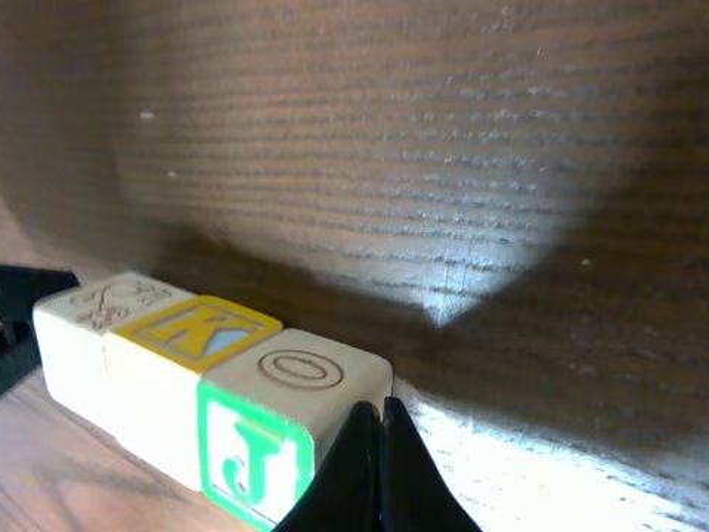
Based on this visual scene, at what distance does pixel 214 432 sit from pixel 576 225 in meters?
0.078

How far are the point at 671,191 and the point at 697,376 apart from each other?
0.030 m

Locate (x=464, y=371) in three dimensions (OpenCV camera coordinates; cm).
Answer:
(2.3, 2.2, 9.8)

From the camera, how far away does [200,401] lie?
0.096 m

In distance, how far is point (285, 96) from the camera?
10.8 cm

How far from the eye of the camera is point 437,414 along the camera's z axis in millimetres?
104

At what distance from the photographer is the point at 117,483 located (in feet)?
0.649

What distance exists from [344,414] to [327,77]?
0.069 m

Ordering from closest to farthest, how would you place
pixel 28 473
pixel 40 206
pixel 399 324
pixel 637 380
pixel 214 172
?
pixel 637 380 → pixel 399 324 → pixel 214 172 → pixel 40 206 → pixel 28 473

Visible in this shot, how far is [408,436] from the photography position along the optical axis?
0.077m

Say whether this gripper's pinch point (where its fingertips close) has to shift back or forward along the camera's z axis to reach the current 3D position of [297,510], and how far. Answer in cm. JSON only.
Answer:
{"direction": "back", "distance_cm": 3.7}

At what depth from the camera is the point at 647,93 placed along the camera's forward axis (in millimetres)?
70

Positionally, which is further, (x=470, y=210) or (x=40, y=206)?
(x=40, y=206)

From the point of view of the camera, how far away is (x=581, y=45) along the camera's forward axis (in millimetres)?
73

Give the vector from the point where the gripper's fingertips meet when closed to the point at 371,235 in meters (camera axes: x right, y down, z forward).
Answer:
(0.001, -0.041, 0.008)

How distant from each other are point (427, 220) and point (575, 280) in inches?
1.16

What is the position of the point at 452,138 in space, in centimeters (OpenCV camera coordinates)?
(1.8, -2.4, 8.9)

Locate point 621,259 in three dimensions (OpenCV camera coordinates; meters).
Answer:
(0.044, -0.001, 0.077)

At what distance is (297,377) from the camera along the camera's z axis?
9.7cm

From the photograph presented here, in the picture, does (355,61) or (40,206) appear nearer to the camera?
(355,61)

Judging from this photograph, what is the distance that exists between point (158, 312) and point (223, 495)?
47 mm

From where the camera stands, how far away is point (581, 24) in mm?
73

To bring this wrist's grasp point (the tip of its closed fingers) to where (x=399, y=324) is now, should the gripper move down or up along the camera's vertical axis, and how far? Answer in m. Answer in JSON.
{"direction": "up", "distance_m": 0.022}

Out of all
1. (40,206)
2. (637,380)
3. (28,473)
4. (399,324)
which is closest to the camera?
(637,380)

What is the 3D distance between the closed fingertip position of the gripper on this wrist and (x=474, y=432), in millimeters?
23

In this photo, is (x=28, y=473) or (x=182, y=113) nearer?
(x=182, y=113)
